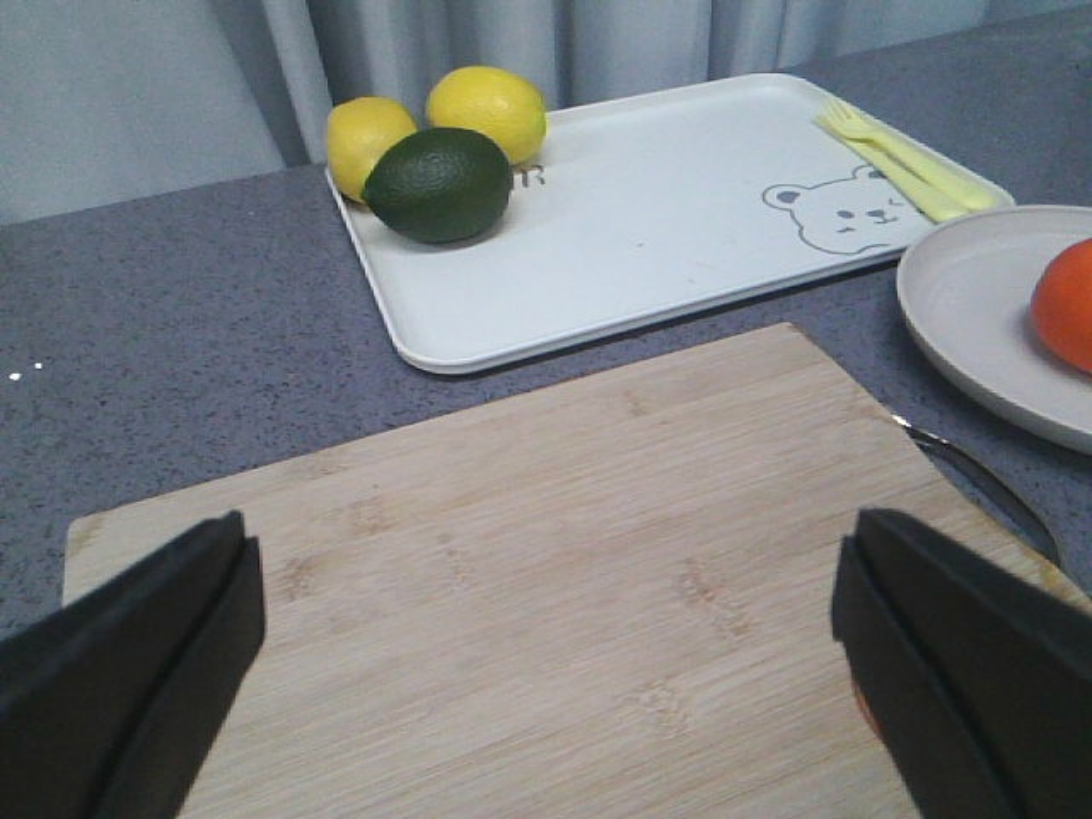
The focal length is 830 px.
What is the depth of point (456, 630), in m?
0.284
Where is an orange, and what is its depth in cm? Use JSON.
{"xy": [1063, 290], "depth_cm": 37.6}
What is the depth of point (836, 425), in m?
0.353
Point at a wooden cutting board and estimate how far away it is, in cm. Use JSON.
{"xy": [551, 598], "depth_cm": 29.3}
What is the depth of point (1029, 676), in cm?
7.3
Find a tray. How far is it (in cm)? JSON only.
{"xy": [673, 203], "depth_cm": 53.6}
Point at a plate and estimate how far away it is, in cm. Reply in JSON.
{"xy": [968, 277], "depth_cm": 45.1}
